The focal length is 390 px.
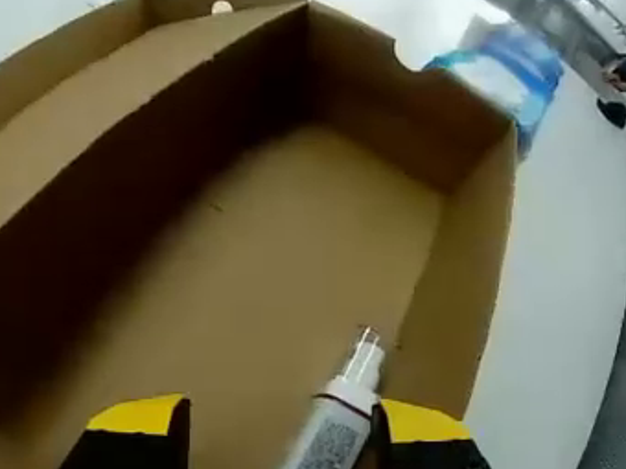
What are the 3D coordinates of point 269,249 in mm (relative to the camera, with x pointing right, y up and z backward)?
(-24, -8, -217)

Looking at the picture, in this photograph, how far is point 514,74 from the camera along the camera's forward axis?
0.371 m

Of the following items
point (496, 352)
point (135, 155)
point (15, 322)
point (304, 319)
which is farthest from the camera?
point (496, 352)

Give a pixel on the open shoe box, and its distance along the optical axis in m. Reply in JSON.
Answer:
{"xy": [135, 205], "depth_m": 0.171}

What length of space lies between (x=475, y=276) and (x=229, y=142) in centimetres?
16.0

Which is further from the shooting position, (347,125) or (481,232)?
(347,125)

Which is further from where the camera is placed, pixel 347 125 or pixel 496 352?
pixel 347 125

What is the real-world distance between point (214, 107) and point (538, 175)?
1.048 feet

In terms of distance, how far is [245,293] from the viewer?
20.0 cm

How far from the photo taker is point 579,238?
0.314m

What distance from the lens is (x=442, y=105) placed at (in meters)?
0.227

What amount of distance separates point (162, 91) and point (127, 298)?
10.4cm

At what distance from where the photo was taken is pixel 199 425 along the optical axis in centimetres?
15.8

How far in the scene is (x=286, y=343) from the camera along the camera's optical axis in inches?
7.54

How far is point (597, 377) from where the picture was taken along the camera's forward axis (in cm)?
23.8

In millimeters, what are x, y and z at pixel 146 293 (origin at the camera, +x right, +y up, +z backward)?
(-84, -31, -183)

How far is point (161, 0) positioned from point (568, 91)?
2.032 feet

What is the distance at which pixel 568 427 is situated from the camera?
209mm
